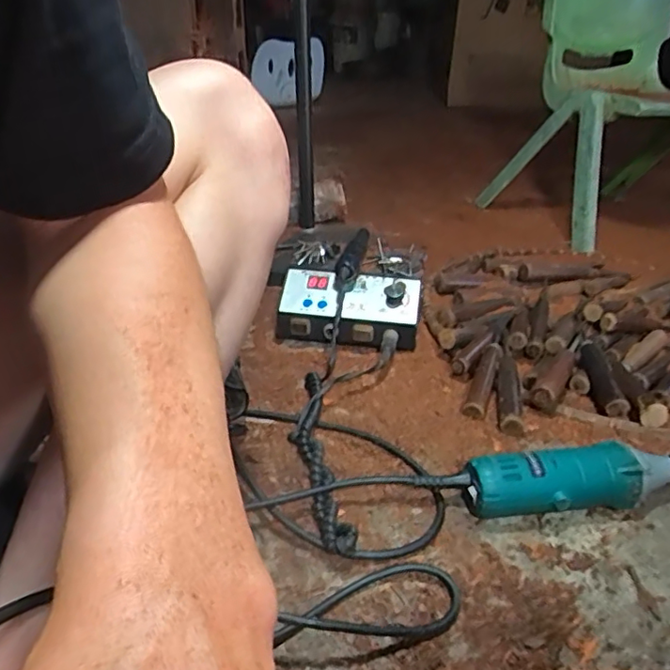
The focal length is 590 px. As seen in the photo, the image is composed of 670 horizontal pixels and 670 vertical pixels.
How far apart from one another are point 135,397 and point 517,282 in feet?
2.66

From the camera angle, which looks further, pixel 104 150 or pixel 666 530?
pixel 666 530

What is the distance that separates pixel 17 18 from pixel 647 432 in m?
0.64

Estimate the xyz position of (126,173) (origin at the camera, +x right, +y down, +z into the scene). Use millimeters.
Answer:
(-89, -69, 252)

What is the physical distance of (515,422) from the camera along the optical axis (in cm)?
60.5

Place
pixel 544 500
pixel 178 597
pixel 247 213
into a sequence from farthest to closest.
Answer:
1. pixel 544 500
2. pixel 247 213
3. pixel 178 597

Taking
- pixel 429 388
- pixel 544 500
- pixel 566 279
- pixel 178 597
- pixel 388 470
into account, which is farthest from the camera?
pixel 566 279

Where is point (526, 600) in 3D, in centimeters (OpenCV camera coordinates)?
(14.2, 19.8, 44.2)

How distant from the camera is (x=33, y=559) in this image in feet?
0.98

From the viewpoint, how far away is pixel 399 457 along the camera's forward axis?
1.912ft

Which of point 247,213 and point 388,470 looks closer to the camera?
point 247,213

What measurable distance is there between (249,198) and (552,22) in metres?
1.04

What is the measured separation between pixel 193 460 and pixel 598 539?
44.3 cm

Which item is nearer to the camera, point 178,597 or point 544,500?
point 178,597

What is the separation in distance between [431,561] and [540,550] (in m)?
0.09

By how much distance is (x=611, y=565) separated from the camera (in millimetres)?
479

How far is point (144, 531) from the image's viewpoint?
145mm

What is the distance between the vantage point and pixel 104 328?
0.21 metres

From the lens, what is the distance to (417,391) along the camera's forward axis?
68.1cm

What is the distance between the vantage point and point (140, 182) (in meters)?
0.26

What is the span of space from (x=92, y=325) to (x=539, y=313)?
674 millimetres

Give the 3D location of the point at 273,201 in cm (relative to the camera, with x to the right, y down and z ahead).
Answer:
(-4.2, -9.0, 40.3)

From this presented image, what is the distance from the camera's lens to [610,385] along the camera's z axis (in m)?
0.64
